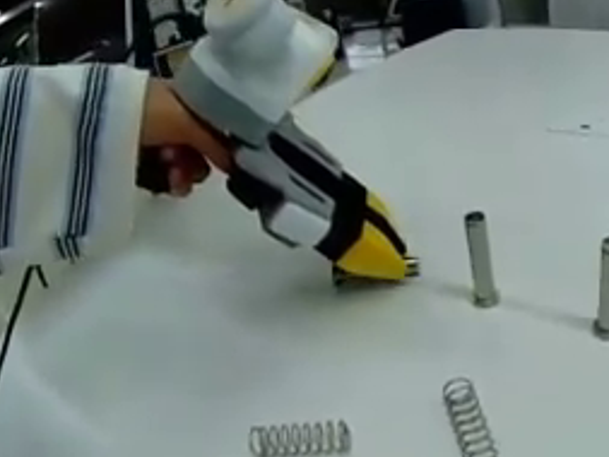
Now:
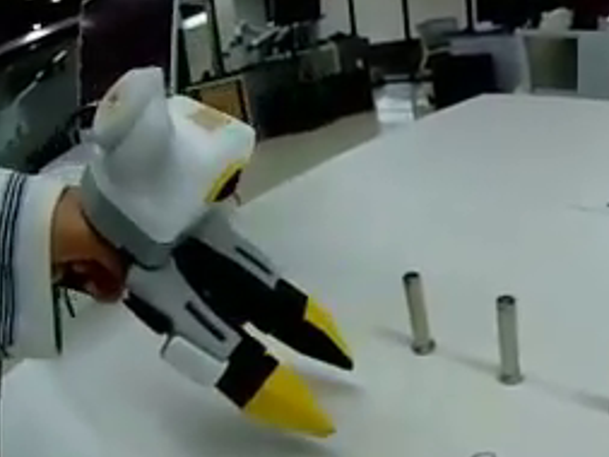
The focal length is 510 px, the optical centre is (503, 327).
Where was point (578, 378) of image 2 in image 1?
[557, 298]
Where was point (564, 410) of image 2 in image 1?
[543, 331]
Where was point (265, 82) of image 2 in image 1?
hidden
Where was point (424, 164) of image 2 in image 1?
[392, 99]
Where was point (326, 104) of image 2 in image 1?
hidden
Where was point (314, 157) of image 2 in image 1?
hidden
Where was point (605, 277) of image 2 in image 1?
[581, 197]
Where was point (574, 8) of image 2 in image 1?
out of view
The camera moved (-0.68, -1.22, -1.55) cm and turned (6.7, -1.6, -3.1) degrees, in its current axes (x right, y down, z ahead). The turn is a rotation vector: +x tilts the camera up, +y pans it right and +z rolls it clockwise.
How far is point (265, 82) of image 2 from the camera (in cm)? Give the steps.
Match in image 1: hidden, so can't triangulate
Estimated depth ≈ 436.9 cm
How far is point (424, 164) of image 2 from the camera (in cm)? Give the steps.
Match in image 1: (392, 99)
Lens distortion: too large to triangulate
Estimated depth ≈ 70.9 cm
